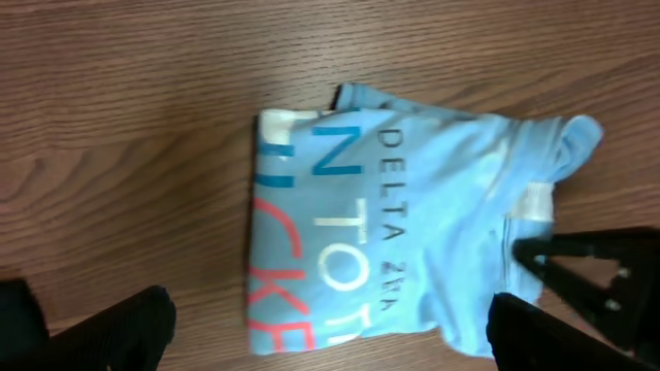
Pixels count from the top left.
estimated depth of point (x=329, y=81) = 25.1cm
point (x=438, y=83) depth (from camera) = 26.6cm
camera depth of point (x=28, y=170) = 22.8cm
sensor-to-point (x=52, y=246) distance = 24.1cm
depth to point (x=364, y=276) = 24.7cm
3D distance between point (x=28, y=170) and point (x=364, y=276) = 24.6cm
